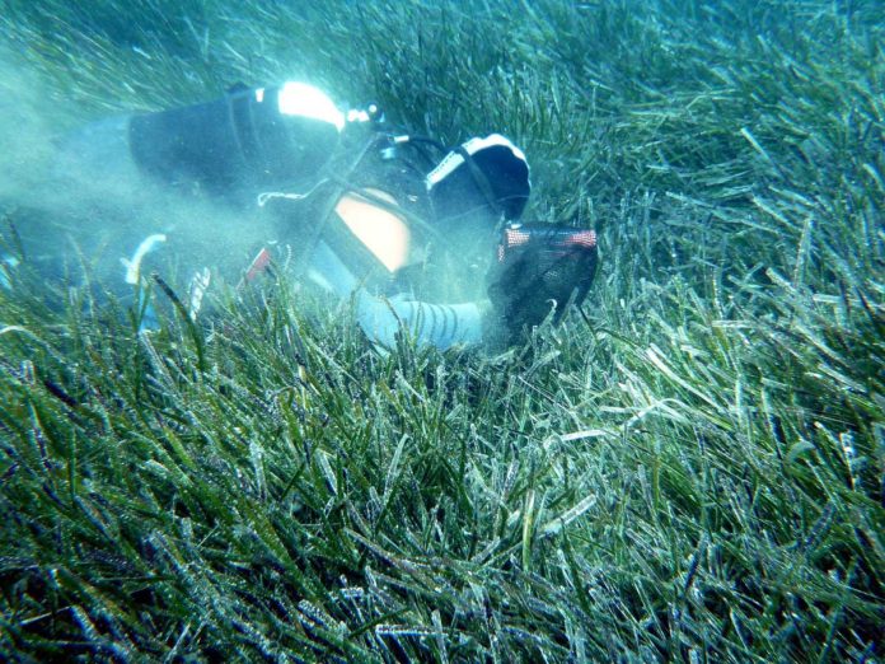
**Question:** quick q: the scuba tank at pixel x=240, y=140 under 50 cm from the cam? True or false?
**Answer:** false

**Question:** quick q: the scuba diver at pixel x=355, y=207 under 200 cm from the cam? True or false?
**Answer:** true

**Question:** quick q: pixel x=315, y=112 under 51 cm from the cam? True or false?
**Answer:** false

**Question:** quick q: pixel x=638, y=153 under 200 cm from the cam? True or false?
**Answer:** true

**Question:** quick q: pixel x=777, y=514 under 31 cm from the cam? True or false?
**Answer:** false

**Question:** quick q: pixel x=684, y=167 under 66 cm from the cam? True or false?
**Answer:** false

